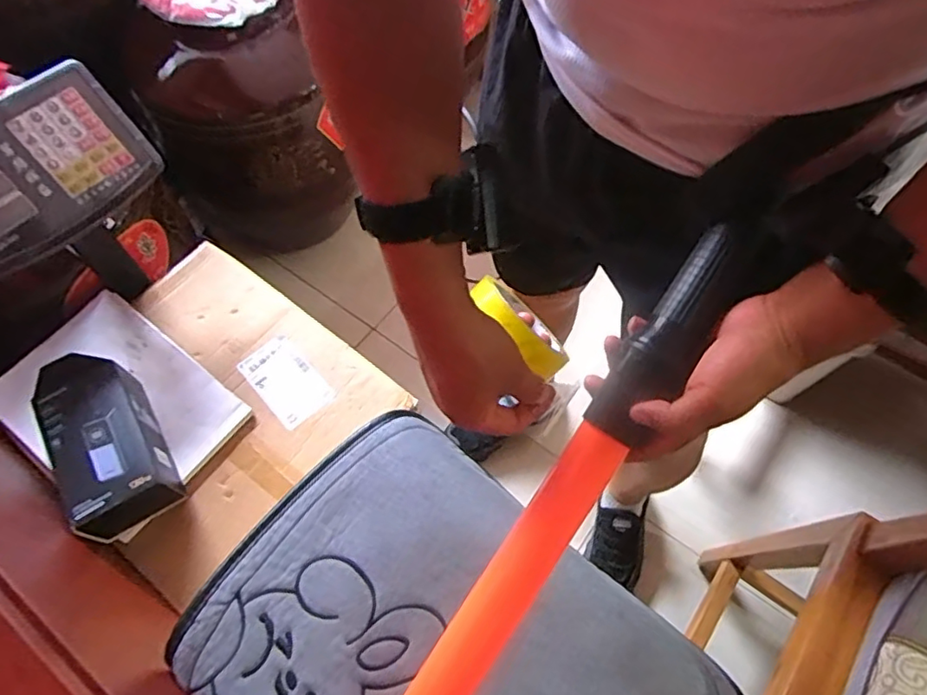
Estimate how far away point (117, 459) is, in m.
0.663
